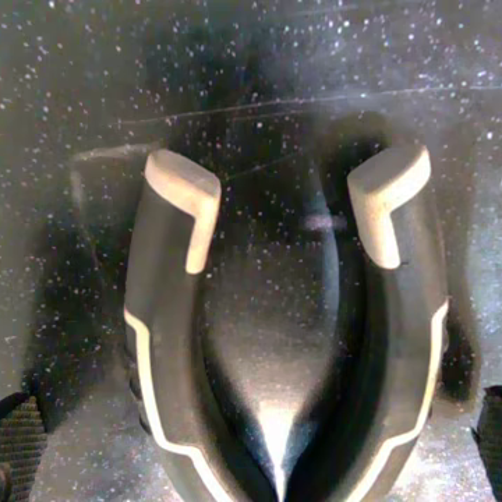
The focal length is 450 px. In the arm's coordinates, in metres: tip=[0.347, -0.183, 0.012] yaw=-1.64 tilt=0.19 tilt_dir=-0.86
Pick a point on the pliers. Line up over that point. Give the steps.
Pliers: at (349, 466)
Spot straight below the gripper: (249, 415)
Offset right in the image ≈ 0.018 m
Offset up in the image ≈ -0.003 m
Image right, in the arm's axes = (cos(yaw), sin(yaw)) = (cos(-1.64), sin(-1.64)) = (-0.069, -0.998)
Image up, in the arm's axes = (-sin(yaw), cos(yaw)) = (0.998, -0.069)
Move = offset right · image right + offset up · image up = 0.018 · (-0.069, -0.998) + (-0.003) · (0.998, -0.069) = (-0.004, -0.018) m
Target = tip + move = (0.347, -0.183) + (-0.004, -0.018) = (0.343, -0.201) m
Length of the move = √((-0.004)² + (-0.018)²) = 0.018 m
Already lined up (within 0.02 m)? 0.018 < 0.02, so yes
